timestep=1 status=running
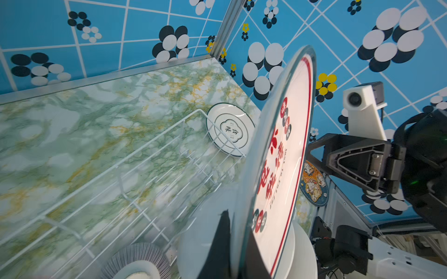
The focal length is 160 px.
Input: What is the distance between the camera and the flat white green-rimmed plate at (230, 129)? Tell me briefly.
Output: Roughly 0.545 meters from the viewpoint.
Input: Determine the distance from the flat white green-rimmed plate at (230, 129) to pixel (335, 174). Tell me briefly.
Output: Roughly 0.347 meters.
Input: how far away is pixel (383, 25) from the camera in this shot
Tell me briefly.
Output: Around 0.434 meters.
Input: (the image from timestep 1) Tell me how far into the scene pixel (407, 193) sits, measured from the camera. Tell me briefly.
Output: Around 0.257 meters.
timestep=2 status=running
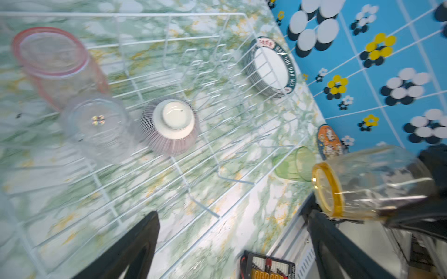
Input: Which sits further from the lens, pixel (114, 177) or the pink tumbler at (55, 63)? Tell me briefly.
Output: Pixel (114, 177) is the farther one.
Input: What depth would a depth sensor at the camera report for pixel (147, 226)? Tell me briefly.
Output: Pixel (147, 226) sits about 0.083 meters away.
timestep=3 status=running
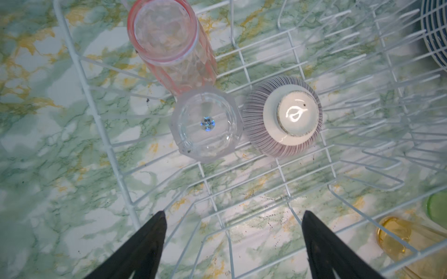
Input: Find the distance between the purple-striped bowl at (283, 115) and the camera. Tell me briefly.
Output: Somewhere near 0.177 meters.
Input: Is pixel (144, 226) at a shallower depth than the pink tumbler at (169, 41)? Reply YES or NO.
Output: YES
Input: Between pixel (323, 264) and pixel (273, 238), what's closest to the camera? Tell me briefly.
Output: Pixel (323, 264) is in front.
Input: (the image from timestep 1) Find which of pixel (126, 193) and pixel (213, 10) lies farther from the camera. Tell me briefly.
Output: Pixel (213, 10), I'd say.
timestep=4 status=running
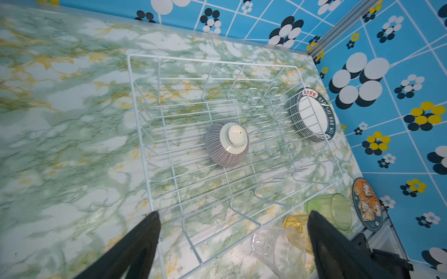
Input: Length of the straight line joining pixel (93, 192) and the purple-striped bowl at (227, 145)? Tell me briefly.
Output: I'd say 0.254 meters.
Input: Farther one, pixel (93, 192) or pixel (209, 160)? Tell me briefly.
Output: Pixel (209, 160) is the more distant one.
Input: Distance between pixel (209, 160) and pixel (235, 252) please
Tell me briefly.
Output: Looks like 0.200 meters.
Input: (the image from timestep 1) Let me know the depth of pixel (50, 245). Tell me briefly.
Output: The camera is 0.246 meters from pixel (50, 245).
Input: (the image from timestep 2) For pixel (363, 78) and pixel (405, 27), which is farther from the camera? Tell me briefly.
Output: My answer is pixel (363, 78).
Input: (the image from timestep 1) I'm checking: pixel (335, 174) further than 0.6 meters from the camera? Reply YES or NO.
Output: NO
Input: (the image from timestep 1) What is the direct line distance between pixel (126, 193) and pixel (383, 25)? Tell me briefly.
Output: Somewhere around 0.759 meters.
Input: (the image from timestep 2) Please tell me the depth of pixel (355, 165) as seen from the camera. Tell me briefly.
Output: 0.185 meters, roughly.
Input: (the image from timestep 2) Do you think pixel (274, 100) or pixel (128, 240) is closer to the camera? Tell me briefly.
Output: Pixel (128, 240), it seems.
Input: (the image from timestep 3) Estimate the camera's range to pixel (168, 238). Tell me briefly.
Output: I'd estimate 0.248 meters.
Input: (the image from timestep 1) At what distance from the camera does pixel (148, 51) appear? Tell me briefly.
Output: The camera is 0.501 meters from pixel (148, 51).
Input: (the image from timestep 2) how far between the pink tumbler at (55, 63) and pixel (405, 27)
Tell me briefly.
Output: Roughly 0.808 meters.
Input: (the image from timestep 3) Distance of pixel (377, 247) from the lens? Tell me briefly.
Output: 0.274 meters from the camera.
